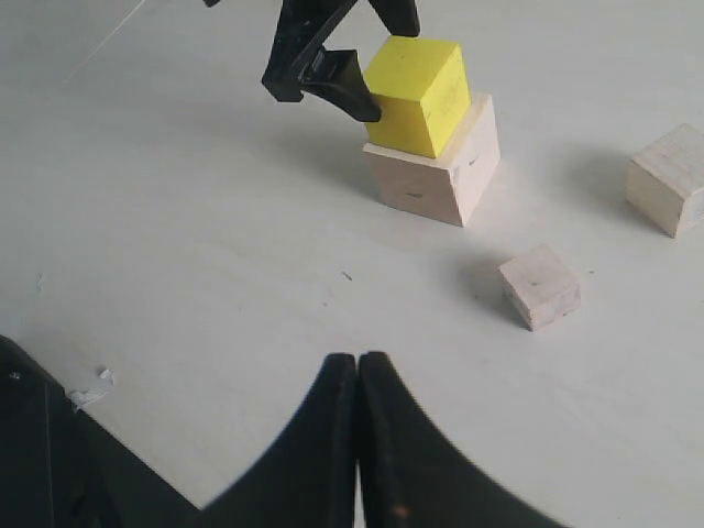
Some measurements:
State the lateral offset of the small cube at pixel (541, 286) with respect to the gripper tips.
13 centimeters right.
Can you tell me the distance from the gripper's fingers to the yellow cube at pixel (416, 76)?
31 centimeters.
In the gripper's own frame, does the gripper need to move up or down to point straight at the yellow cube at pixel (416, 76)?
Up.
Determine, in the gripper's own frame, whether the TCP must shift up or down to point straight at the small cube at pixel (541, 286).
Down.
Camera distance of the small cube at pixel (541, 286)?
38 centimeters.
